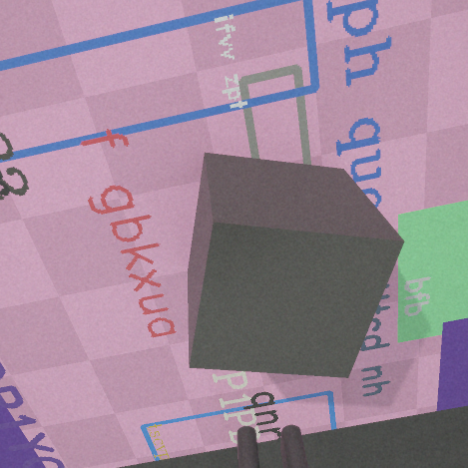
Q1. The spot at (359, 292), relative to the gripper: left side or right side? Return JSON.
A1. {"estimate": "right"}

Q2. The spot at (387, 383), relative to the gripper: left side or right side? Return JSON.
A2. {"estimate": "right"}

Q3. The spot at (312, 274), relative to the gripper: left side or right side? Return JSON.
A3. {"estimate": "right"}

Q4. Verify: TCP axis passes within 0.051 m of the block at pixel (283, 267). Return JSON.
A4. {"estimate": true}

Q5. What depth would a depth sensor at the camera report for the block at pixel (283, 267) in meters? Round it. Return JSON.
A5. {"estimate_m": 0.12}

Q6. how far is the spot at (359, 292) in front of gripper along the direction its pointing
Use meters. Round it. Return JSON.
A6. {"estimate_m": 0.03}

